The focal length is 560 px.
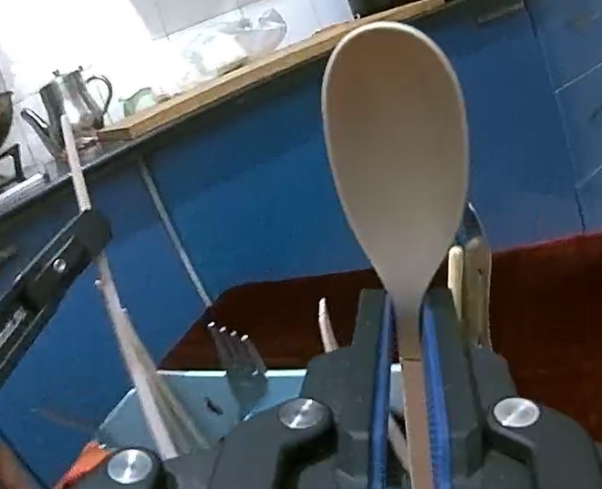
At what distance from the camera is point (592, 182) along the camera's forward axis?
1222 millimetres

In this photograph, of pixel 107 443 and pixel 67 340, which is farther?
pixel 67 340

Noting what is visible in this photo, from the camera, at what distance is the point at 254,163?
815 millimetres

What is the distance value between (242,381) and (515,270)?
0.897 feet

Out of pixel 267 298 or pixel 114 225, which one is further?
pixel 114 225

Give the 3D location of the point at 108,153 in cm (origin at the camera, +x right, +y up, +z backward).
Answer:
(-25.2, 10.9, -68.8)

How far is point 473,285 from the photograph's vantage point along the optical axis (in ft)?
0.604

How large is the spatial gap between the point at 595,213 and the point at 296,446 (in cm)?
137.1

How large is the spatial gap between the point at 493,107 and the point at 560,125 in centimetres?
22.6

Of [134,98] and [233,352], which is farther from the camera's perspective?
[134,98]

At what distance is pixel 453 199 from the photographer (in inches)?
4.56

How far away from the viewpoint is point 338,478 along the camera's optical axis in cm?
7.7

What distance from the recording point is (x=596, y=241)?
16.29 inches

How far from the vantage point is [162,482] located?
0.251ft

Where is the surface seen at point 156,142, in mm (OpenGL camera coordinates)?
(-200, 132, -738)

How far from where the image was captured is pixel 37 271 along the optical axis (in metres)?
0.196

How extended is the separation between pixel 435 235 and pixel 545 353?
26.5 cm
